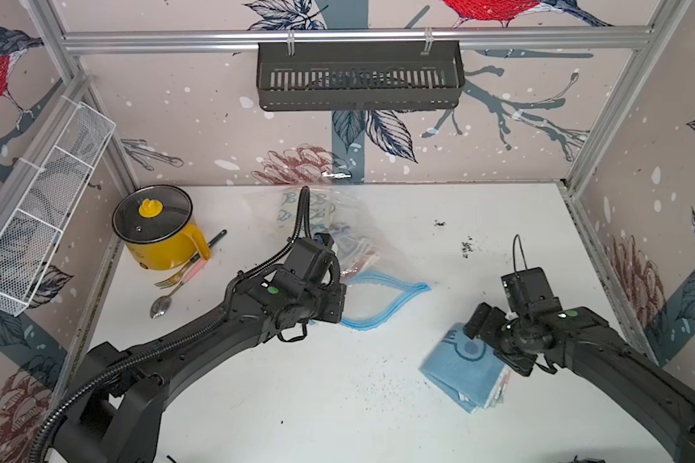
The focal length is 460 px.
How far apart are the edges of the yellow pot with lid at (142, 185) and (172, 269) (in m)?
0.203
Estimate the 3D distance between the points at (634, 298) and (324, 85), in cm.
84.8
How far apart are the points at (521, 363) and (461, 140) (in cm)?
59.9
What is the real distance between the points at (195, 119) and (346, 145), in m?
0.378
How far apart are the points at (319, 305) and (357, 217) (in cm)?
45.0
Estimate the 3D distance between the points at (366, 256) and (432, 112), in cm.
38.5
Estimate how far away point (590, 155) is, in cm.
117.7
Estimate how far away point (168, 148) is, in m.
1.184
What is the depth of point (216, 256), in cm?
108.8
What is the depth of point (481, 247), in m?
1.109
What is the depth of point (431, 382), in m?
0.895
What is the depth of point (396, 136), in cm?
118.1
